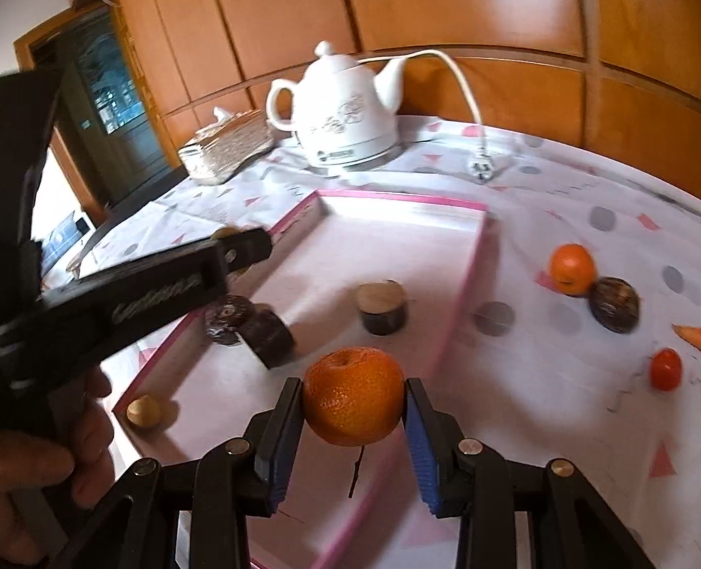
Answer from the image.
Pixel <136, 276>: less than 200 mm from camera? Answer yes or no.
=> yes
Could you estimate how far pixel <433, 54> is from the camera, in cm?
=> 35.1
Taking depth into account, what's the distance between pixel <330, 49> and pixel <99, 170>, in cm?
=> 402.5
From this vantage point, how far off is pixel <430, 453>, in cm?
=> 7.3
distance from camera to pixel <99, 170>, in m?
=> 2.788
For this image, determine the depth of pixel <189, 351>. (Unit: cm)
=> 23.3
